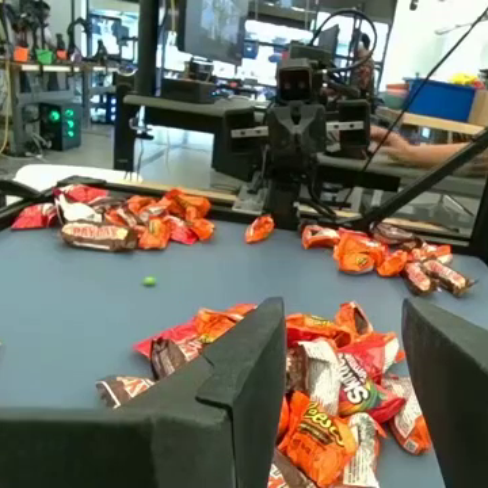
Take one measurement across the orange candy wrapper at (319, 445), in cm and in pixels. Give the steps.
True span ≈ 4.4 cm
Endpoints: (288, 425), (347, 464)
Span in pixels = √((347 − 288)² + (464 − 425)²) = 71 px
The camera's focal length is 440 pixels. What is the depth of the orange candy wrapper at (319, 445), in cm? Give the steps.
Depth = focal length × true span ÷ span in pixels = 440 × 4.4 ÷ 71 = 27.3 cm
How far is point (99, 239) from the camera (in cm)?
55.6
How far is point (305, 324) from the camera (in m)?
0.416
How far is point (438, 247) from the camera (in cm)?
72.3
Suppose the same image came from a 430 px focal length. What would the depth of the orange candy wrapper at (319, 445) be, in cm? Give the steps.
Depth = focal length × true span ÷ span in pixels = 430 × 4.4 ÷ 71 = 26.6 cm
